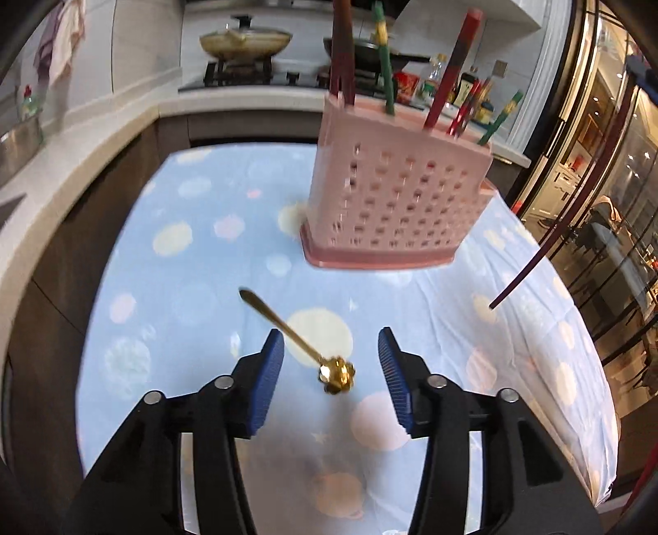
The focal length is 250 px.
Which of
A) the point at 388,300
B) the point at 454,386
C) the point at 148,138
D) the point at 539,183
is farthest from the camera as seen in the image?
the point at 539,183

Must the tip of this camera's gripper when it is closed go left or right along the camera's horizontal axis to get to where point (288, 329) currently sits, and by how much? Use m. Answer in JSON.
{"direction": "left", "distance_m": 0.032}

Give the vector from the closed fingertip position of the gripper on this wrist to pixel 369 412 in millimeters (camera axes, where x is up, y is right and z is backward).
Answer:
(-69, 29, -28)

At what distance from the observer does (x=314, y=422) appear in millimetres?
148

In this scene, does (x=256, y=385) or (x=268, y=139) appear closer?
(x=256, y=385)

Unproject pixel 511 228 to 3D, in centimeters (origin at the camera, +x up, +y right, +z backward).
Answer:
(7.5, 35.2, -39.4)

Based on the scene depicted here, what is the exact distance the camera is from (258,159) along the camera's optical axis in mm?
346

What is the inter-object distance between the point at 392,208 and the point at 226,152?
292 mm

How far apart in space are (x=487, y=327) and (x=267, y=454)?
24.0cm

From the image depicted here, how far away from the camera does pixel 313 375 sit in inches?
6.72

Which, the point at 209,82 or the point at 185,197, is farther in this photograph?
the point at 209,82

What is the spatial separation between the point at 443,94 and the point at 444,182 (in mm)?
82

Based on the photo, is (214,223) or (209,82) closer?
(214,223)

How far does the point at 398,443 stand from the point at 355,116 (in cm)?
22.2

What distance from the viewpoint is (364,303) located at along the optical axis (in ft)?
0.726

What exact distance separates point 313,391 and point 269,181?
263mm

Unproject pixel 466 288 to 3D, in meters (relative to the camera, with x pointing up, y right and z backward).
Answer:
(-0.025, 0.157, -0.260)

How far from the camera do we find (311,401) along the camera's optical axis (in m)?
0.158

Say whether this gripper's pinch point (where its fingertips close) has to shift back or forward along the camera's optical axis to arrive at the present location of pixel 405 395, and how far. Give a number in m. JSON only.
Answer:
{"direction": "back", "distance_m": 0.058}

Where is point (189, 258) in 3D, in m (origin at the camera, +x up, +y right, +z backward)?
(0.008, -0.133, -0.214)

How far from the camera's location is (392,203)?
197mm

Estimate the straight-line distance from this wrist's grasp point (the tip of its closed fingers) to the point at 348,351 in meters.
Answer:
0.067

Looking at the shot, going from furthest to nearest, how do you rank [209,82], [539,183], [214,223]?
1. [539,183]
2. [209,82]
3. [214,223]

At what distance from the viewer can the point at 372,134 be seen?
14.7 cm

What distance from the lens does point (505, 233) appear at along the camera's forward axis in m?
0.371

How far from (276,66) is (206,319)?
1125 millimetres

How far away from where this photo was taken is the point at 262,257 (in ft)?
0.763
